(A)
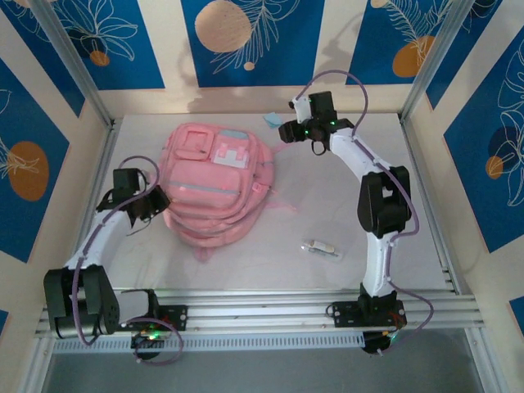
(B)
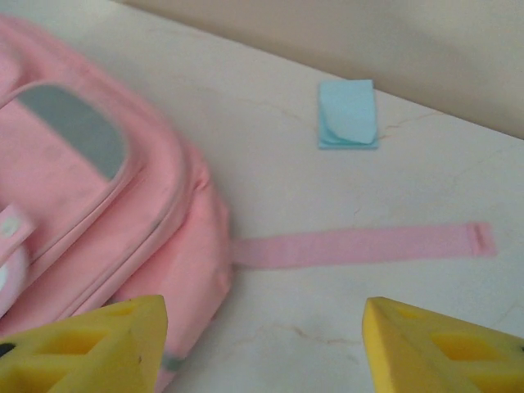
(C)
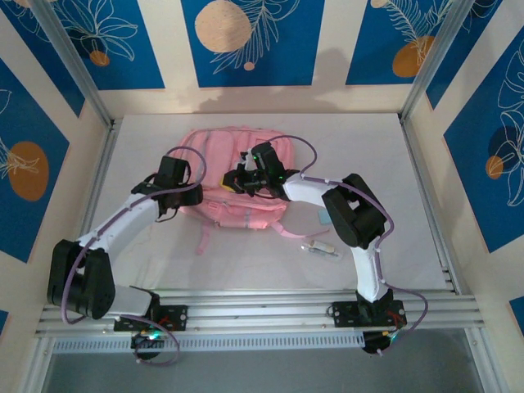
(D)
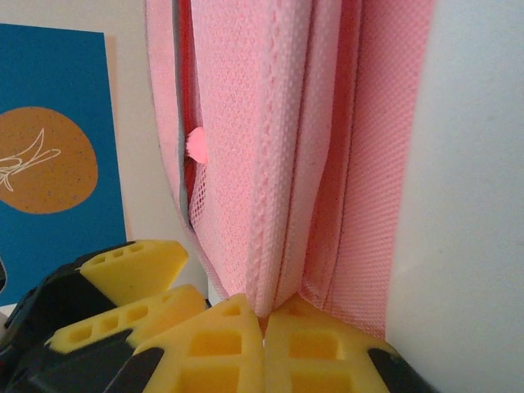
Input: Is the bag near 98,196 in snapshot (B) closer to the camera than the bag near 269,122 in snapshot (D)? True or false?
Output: False
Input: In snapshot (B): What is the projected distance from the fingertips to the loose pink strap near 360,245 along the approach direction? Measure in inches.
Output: 5.6 inches
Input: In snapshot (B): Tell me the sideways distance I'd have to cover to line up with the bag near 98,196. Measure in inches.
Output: Left 4.3 inches
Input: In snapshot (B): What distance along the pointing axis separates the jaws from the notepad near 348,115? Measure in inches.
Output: 9.0 inches
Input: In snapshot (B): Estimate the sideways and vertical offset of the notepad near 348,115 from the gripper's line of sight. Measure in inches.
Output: Right 3.0 inches, up 0.3 inches
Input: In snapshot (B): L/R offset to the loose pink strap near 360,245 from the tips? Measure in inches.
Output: Right 3.0 inches
